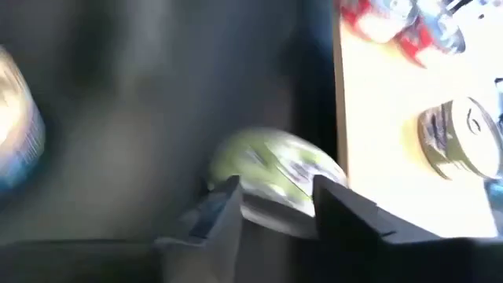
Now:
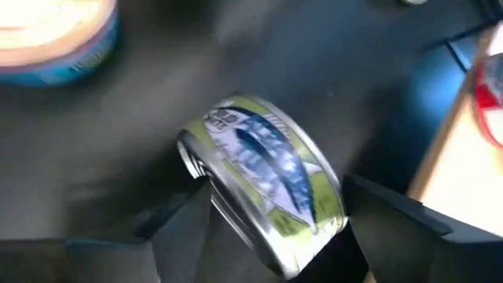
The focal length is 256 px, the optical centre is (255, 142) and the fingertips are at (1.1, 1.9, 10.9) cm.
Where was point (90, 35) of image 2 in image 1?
[25, 135]
